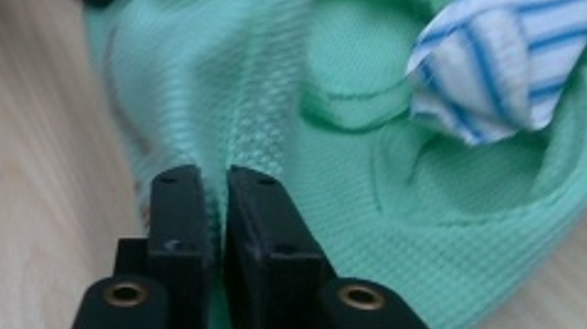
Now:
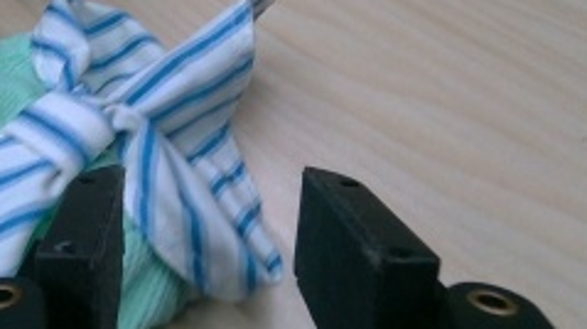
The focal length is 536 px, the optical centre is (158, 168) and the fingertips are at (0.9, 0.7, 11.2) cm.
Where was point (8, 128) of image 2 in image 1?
out of view
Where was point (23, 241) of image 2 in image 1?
[578, 53]
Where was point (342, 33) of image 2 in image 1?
out of view
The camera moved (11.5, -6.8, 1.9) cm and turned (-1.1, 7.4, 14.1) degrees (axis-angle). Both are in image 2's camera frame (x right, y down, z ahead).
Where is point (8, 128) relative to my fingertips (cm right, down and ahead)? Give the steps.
In image 1: out of view, so can't triangulate
Depth by eye ≈ 14.6 cm
Right of the camera = (x − centre x) × depth ÷ focal length = (8 − 158) × 14.6 ÷ 536 = -4.1 cm
Down from the camera = (y − centre y) × depth ÷ focal length = (128 − 168) × 14.6 ÷ 536 = -1.1 cm
Offset = (right, down, depth) − fingertips = (-4.1, -1.1, 14.6) − (0.9, 0.7, 11.2) = (-5.0, -1.8, 3.4) cm
Between the fingers? no
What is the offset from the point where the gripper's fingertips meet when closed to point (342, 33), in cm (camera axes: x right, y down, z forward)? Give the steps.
In image 1: out of view, so can't triangulate
Depth by eye ≈ 20.9 cm
Right of the camera = (x − centre x) × depth ÷ focal length = (342 − 158) × 20.9 ÷ 536 = 7.2 cm
Down from the camera = (y − centre y) × depth ÷ focal length = (33 − 168) × 20.9 ÷ 536 = -5.3 cm
Offset = (right, down, depth) − fingertips = (7.2, -5.3, 20.9) − (0.9, 0.7, 11.2) = (6.3, -6.0, 9.7) cm
Between the fingers? no
